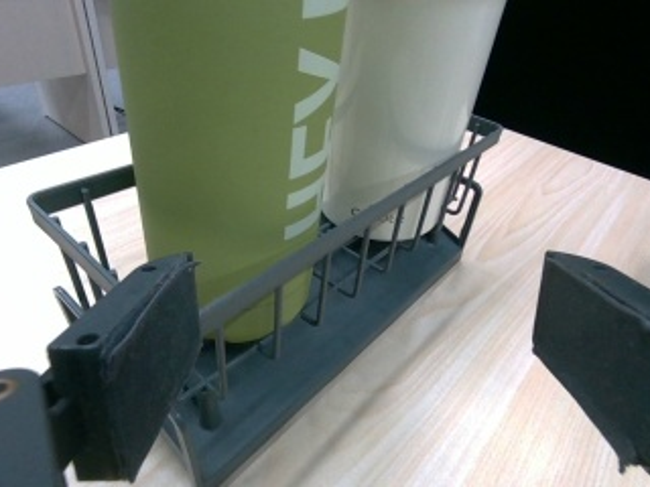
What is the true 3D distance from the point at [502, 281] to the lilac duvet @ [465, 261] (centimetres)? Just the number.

can't see any lilac duvet

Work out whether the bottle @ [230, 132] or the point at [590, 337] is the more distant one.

bottle @ [230, 132]

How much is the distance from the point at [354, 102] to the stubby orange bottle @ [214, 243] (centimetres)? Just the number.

can't see any stubby orange bottle

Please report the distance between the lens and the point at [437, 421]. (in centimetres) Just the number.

22.0

